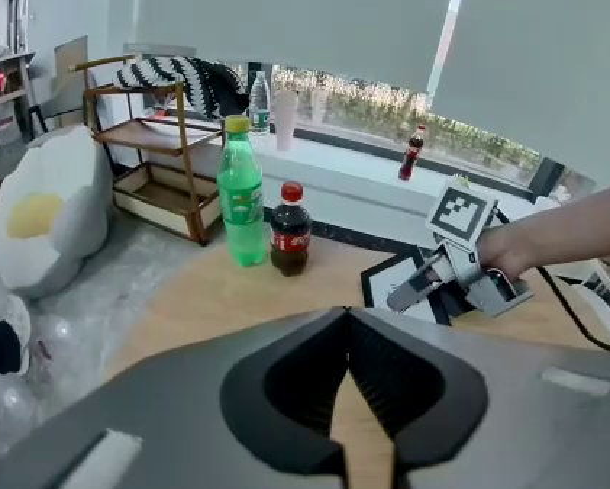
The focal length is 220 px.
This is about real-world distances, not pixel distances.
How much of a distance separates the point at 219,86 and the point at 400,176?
0.820 meters

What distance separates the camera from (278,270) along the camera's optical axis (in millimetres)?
396

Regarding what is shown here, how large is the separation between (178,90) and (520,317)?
1.087 m

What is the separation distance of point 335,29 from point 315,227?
3.010ft

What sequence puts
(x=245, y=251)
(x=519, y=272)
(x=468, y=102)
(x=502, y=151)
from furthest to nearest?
(x=502, y=151) > (x=468, y=102) > (x=245, y=251) > (x=519, y=272)

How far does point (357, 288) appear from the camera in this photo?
37.8 cm

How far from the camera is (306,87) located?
41.35 inches

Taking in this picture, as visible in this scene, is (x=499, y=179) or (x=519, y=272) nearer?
(x=519, y=272)

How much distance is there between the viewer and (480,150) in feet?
2.866

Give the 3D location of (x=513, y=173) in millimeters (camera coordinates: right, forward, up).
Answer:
(1192, 855, 373)

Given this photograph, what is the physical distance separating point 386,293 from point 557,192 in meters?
1.355

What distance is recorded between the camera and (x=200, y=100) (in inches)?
24.75

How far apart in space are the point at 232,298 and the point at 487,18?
1.225 m

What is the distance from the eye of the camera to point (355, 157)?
97.7cm

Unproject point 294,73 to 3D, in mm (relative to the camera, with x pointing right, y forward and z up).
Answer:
(-97, 993, 929)

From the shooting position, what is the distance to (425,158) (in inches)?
37.52

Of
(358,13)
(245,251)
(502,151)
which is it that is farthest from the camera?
(502,151)

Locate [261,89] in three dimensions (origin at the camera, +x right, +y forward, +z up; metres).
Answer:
(-0.208, 0.777, 0.628)

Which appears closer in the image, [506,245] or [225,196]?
[506,245]

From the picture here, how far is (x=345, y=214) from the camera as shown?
39.23 inches

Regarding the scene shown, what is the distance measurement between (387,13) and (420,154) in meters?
0.708

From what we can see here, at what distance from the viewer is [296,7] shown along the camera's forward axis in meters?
0.612

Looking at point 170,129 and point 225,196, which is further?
point 170,129
